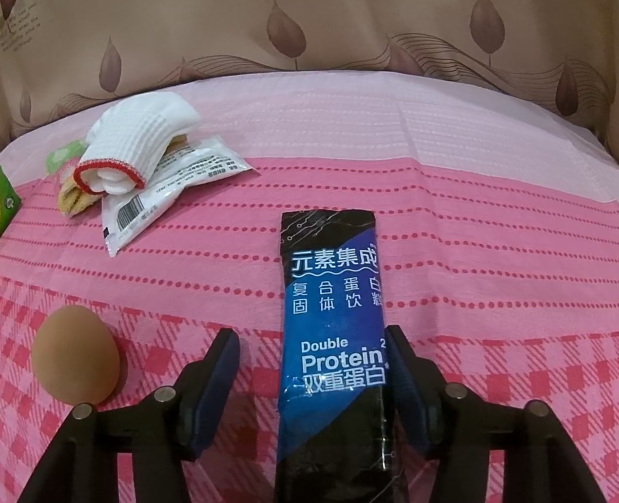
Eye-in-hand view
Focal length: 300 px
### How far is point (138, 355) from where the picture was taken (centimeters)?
approx. 11.9 cm

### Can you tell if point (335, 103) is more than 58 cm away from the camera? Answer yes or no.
no

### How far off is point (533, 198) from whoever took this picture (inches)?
approx. 7.0 in

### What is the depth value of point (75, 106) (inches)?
approx. 14.5 in

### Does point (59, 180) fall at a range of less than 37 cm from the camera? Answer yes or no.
yes

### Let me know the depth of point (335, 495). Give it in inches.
approx. 2.7 in

